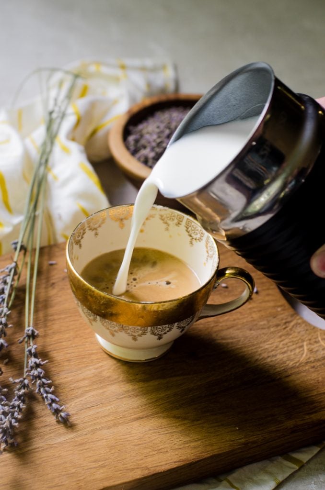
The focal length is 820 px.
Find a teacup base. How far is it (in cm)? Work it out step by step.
Pixel: (133, 352)
Edges: (100, 346), (167, 351)
Span in the image = sqrt((167 - 100)^2 + (351 - 346)^2) = 67 px
Real span: about 4.0 cm
Distance = focal length * real span / span in the image = 820 * 4.0 / 67 = 49.0 cm
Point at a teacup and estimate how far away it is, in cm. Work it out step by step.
Pixel: (147, 317)
Edges: (69, 279), (253, 285)
Span in the image = sqrt((253 - 69)^2 + (285 - 279)^2) = 184 px
Real span: about 10.9 cm
Distance = focal length * real span / span in the image = 820 * 10.9 / 184 = 48.6 cm
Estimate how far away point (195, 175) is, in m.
0.460
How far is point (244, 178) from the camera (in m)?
0.402
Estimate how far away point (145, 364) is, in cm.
49.2
